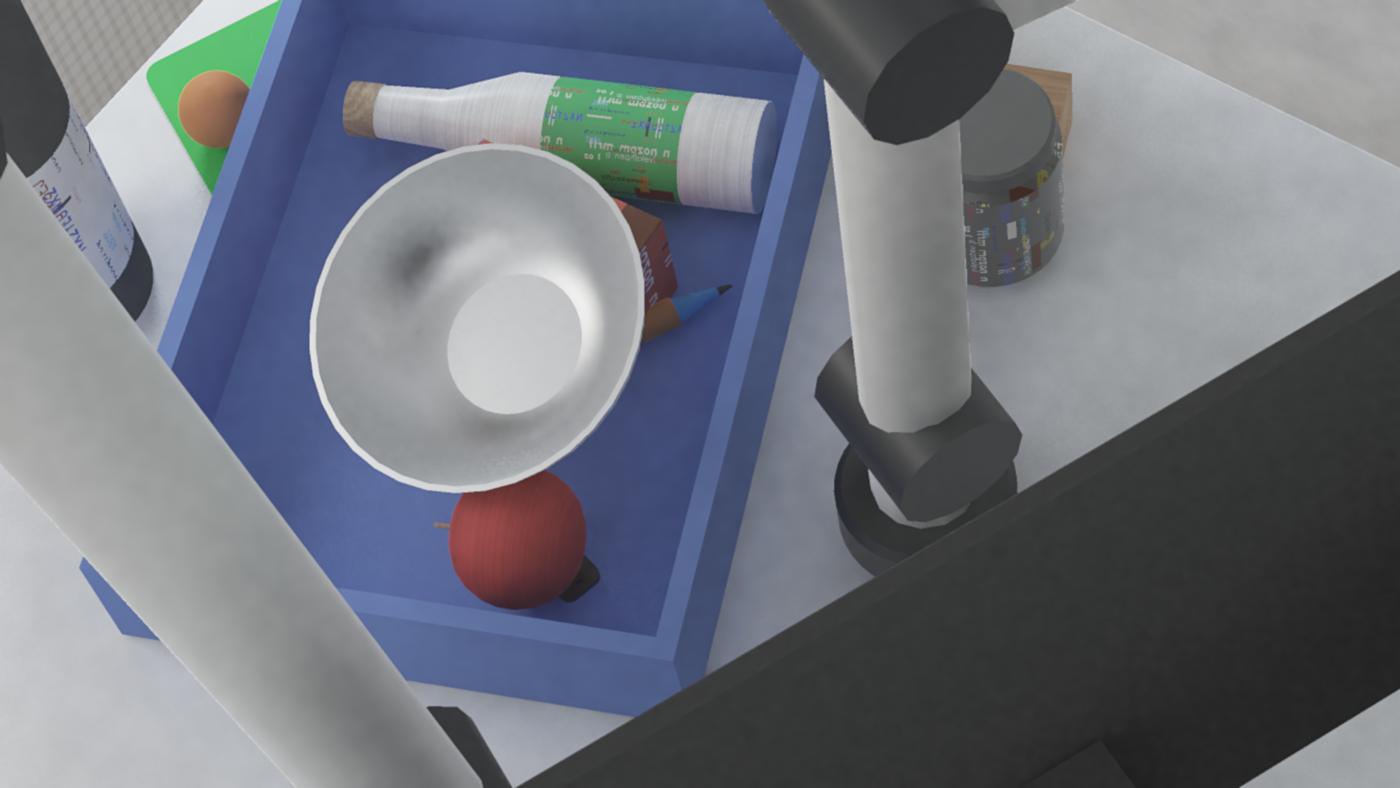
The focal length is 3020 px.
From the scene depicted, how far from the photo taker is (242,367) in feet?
5.276

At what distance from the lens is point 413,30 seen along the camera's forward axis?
1.708m

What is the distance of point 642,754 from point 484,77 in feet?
2.619

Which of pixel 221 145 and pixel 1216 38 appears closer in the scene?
pixel 221 145

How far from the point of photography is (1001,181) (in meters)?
1.500

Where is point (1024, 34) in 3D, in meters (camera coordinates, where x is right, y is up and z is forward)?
(0.179, 0.198, 1.664)

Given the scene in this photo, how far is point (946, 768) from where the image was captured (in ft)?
3.585

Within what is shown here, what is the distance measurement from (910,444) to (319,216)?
416 mm

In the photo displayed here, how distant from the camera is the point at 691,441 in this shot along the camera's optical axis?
1.553 meters

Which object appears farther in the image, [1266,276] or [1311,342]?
[1266,276]

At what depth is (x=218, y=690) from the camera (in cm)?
105.1

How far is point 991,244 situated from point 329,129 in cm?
38.7

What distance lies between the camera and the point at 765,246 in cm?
152.2

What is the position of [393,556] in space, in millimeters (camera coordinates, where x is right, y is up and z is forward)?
(-156, -83, 1540)

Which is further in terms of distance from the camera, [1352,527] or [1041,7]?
[1041,7]

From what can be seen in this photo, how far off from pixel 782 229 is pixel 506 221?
140mm

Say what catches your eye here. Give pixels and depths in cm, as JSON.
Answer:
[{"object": "bottle", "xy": [593, 132], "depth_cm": 158.9}, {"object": "ball", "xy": [212, 107], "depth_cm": 165.2}]

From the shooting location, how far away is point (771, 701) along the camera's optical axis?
3.184ft
